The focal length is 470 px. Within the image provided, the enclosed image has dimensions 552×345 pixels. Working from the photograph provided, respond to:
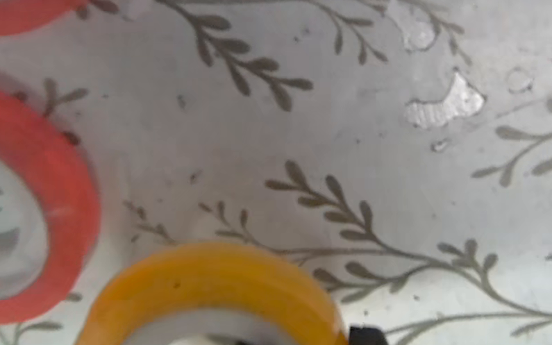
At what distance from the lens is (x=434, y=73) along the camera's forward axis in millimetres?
83

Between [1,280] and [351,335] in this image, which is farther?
[1,280]

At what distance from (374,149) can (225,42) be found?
0.035m

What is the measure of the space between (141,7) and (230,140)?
29 millimetres

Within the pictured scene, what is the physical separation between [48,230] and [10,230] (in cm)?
1.0

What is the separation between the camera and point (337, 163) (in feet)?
0.310

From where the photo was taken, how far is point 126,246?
11.0 centimetres

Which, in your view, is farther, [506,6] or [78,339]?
[78,339]

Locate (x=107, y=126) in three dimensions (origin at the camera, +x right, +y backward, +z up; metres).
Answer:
(-0.033, -0.096, 0.009)

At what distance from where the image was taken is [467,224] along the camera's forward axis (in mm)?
98

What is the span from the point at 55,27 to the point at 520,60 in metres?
0.085

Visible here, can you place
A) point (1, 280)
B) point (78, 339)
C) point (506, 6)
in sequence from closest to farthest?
point (506, 6)
point (78, 339)
point (1, 280)

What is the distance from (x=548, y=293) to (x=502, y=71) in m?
0.053

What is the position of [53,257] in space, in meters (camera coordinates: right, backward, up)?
(-0.048, -0.113, -0.016)

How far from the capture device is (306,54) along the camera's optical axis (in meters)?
0.084

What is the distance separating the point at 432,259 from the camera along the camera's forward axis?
10.4 cm

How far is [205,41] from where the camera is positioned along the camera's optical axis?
0.085 meters

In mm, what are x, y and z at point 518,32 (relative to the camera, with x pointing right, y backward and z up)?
(43, -77, 23)

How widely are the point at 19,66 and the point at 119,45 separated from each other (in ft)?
0.066

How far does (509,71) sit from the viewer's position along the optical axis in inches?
3.18

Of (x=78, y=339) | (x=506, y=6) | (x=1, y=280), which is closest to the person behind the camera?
(x=506, y=6)

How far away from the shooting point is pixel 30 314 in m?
0.123
